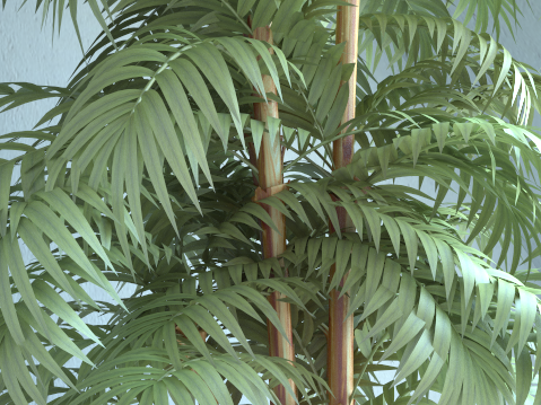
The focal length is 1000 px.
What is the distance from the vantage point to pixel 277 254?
104 centimetres

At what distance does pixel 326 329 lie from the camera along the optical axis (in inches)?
44.3

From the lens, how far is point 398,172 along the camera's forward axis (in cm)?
109

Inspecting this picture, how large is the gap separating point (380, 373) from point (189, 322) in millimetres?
1603

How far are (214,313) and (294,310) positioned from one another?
0.20m

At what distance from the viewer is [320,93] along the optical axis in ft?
3.48

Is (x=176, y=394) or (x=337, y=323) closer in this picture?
(x=176, y=394)

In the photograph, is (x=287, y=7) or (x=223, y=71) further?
(x=287, y=7)

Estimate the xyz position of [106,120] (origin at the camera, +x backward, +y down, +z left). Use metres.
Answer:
(-0.82, -0.07, 0.13)

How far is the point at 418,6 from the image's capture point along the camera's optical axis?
4.51 ft

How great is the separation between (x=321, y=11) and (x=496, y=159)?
0.24 m

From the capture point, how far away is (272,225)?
101 cm

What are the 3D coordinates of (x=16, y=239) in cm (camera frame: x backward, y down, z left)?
(-75, 3, 18)

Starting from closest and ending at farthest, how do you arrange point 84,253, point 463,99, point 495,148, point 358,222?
point 84,253 → point 358,222 → point 495,148 → point 463,99

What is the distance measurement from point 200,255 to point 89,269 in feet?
1.36

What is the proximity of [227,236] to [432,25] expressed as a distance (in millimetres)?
336

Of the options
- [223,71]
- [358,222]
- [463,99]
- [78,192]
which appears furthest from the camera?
[463,99]

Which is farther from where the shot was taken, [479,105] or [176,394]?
[479,105]

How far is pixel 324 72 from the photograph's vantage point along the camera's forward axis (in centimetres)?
105

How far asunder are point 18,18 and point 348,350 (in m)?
1.24

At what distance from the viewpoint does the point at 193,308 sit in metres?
0.89

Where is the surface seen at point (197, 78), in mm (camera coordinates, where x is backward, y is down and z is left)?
(-830, -101, 59)

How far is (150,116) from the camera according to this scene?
0.81 m
